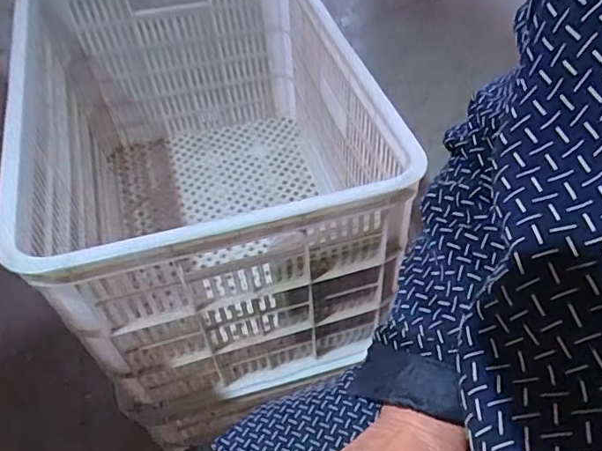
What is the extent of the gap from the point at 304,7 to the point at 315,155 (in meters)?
0.247

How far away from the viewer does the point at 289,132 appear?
1.093 meters

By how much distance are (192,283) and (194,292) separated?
16 mm

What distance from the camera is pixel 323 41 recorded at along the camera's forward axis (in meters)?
0.787

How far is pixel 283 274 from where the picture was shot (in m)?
0.600

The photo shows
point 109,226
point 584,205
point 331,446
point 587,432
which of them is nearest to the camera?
point 587,432

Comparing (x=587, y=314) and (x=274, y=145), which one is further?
(x=274, y=145)

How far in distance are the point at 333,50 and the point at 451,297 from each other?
0.512m

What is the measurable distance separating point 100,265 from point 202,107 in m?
0.641

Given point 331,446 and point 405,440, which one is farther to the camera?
point 331,446

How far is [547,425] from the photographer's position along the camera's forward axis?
0.168 metres

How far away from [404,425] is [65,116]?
753 mm

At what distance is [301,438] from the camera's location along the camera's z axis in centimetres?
43.3

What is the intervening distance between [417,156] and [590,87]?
341 millimetres

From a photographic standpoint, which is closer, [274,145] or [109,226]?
[109,226]

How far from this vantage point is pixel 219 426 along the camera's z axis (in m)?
0.784

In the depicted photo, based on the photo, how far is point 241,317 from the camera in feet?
2.057

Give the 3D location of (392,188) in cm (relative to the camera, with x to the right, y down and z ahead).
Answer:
(9.3, -3.6, 53.4)

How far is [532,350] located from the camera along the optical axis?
19.1 cm

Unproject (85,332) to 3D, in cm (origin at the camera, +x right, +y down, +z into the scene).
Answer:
(-22.1, 11.3, 56.7)

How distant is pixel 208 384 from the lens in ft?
2.333

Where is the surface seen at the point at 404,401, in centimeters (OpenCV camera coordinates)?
(6.0, 10.3, 29.7)

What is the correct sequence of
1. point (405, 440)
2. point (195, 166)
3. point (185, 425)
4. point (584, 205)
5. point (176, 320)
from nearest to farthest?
1. point (584, 205)
2. point (405, 440)
3. point (176, 320)
4. point (185, 425)
5. point (195, 166)
